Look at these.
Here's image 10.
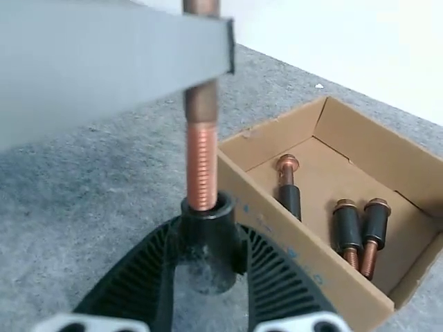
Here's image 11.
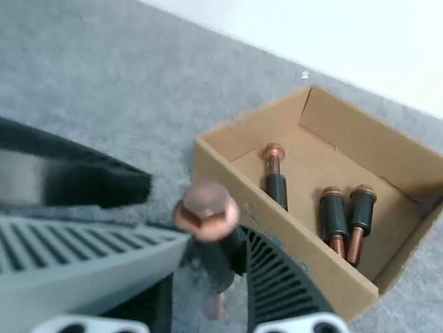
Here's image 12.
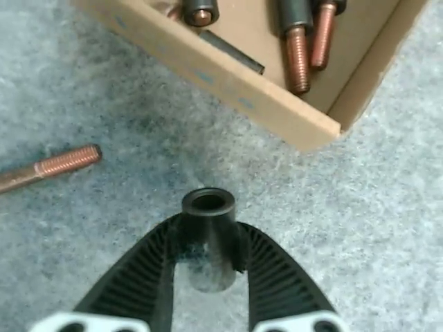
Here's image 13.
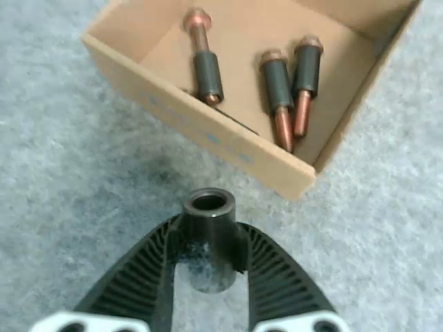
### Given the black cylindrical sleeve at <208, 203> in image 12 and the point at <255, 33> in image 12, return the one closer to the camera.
black cylindrical sleeve at <208, 203> in image 12

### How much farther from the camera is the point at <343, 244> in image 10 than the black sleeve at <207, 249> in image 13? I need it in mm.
122

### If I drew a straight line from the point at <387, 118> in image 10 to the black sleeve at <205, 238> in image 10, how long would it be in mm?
366

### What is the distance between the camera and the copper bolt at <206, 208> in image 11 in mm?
96

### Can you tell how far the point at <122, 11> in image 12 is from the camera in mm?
129

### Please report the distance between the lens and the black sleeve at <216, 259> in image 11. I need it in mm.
108

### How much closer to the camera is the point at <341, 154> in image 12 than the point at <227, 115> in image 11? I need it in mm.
180

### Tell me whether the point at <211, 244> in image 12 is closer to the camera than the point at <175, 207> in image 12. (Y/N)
Y

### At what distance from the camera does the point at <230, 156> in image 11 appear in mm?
278

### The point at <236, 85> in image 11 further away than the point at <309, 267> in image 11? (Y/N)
Y

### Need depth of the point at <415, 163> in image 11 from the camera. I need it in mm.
264

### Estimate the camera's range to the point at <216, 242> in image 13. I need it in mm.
107

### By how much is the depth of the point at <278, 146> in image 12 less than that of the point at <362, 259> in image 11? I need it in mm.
65

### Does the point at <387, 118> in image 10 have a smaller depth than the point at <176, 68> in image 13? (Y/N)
N

